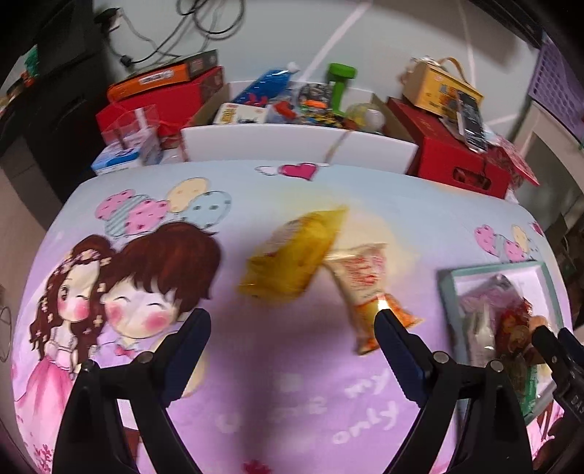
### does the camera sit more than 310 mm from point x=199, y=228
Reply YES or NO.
NO

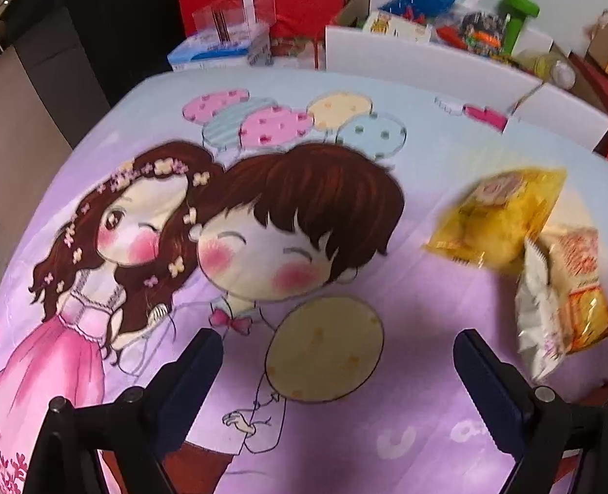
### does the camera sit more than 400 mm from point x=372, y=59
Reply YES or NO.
NO

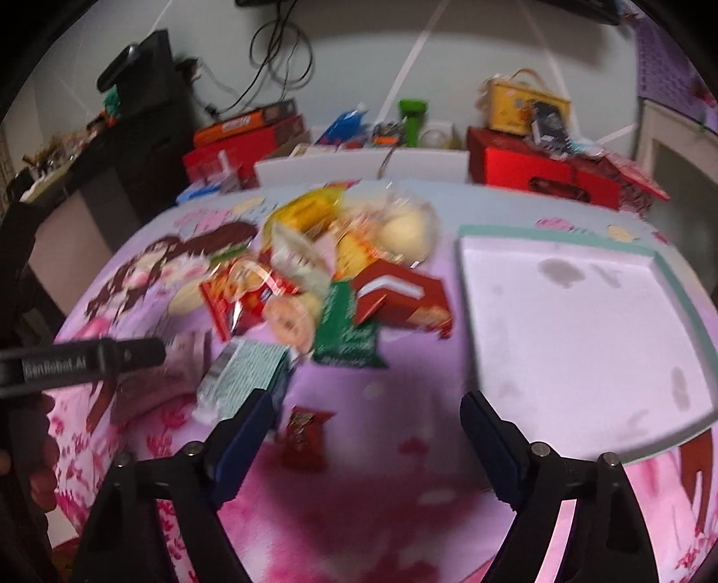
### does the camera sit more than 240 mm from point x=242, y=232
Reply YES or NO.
YES

